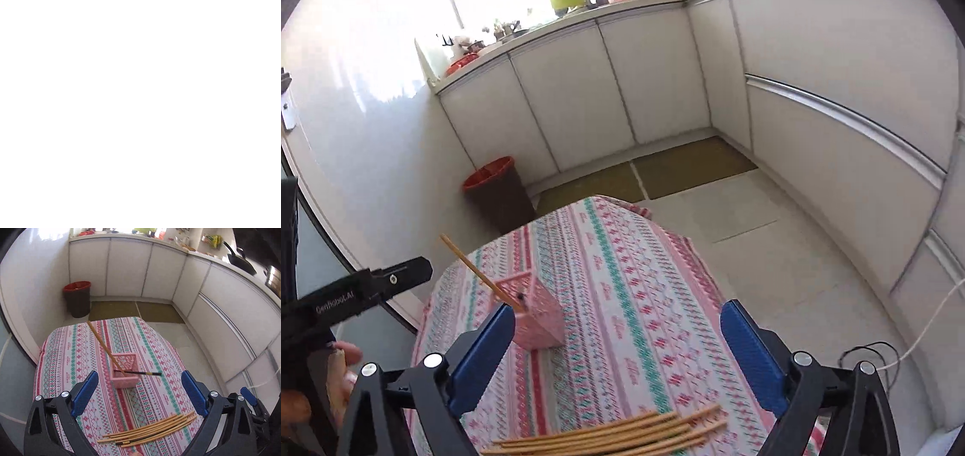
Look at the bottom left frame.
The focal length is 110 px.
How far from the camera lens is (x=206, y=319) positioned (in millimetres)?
767

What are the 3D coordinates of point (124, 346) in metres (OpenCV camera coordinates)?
(-0.065, 0.017, 0.435)

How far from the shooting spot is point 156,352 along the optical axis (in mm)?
447

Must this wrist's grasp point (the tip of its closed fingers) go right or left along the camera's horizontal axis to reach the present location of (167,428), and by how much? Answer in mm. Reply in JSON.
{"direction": "right", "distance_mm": 81}

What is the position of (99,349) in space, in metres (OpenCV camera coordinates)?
(-0.161, 0.027, 0.404)

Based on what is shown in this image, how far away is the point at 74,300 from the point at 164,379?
89.3 centimetres

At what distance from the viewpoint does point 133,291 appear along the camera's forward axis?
110.2 centimetres

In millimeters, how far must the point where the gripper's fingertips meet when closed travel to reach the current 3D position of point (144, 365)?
270

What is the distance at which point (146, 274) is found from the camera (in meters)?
0.97

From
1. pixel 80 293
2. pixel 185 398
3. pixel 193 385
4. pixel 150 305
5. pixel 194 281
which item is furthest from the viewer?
pixel 150 305

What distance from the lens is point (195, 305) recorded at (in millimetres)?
884

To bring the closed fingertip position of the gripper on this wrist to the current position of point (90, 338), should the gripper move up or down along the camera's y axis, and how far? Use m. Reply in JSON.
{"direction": "up", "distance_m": 0.051}

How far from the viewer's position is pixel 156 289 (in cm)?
112.3

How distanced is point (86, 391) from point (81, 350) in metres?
0.36

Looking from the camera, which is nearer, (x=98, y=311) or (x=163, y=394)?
(x=163, y=394)

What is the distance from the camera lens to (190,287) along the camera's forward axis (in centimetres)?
90.1

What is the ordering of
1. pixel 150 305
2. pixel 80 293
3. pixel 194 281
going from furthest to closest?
pixel 150 305 → pixel 194 281 → pixel 80 293

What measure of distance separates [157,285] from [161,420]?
1.21 metres

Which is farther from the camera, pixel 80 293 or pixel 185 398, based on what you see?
pixel 80 293

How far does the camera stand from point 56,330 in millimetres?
418

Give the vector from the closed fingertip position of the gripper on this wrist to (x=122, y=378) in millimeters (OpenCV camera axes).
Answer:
(-42, 52, 116)

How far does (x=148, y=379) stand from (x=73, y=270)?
45.06 inches

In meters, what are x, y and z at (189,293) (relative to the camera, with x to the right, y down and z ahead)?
(0.493, -0.497, 0.943)

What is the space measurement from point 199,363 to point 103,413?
2.625 feet

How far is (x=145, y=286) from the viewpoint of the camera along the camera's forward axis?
1.08 meters

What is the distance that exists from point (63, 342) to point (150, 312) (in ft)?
3.03

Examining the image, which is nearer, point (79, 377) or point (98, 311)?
point (79, 377)
